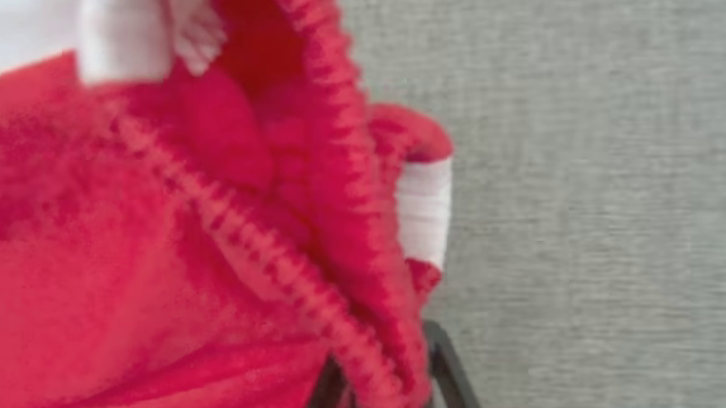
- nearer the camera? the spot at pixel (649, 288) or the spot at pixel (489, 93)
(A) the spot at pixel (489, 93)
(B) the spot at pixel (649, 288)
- B
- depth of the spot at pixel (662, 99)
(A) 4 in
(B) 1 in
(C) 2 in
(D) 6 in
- D
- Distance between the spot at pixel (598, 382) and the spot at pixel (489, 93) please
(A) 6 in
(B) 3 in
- B
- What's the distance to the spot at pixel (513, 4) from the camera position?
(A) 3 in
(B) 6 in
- B
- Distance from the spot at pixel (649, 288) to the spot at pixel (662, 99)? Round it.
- 2 in
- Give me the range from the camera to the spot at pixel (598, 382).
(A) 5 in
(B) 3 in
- A
